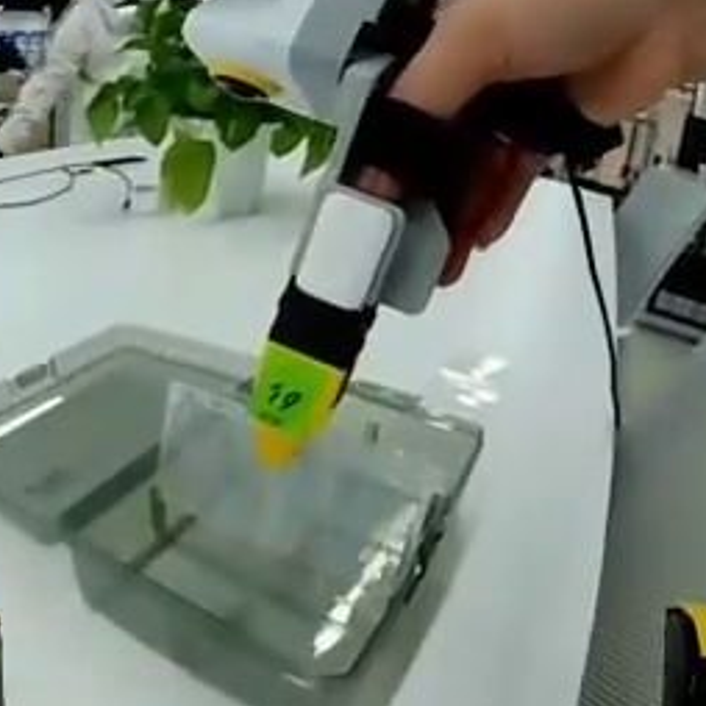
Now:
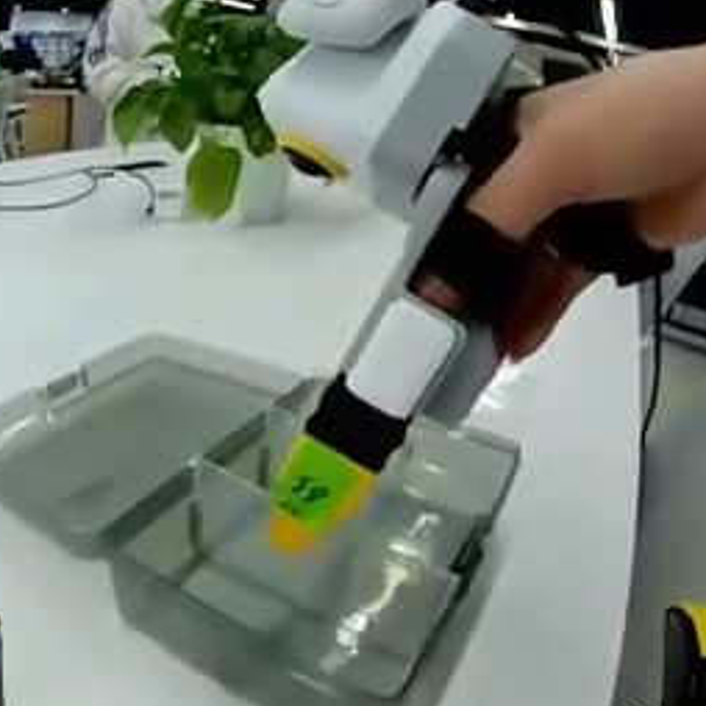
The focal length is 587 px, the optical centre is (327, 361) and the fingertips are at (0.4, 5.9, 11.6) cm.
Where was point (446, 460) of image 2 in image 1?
[412, 445]
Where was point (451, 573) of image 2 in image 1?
[411, 553]
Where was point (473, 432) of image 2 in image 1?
[439, 418]
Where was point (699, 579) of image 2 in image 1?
[679, 568]
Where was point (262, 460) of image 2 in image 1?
[225, 441]
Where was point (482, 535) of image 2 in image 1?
[442, 514]
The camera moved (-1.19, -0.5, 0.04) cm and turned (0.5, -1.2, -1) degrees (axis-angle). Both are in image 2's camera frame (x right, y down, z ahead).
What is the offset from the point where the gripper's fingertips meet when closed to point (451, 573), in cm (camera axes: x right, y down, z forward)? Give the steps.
Match in image 1: (411, 553)
Lens distortion: too large to triangulate
Depth ≈ 18.4 cm
Right of the camera ≈ 4.1 cm
Down from the camera ≈ 7.1 cm
From the fingertips = (right, down, depth) − fingertips = (4.1, 7.1, 18.4) − (0.4, 5.9, 11.6) = (3.7, 1.2, 6.8) cm
If I closed now, would that point be between the fingertips? no
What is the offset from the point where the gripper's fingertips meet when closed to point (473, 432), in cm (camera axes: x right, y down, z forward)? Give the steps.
Match in image 1: (439, 418)
Lens distortion: too large to triangulate
Depth ≈ 27.9 cm
Right of the camera ≈ 7.1 cm
Down from the camera ≈ 3.4 cm
From the fingertips = (right, down, depth) − fingertips = (7.1, 3.4, 27.9) − (0.4, 5.9, 11.6) = (6.7, -2.5, 16.3) cm
If I closed now, would that point be between the fingertips? no
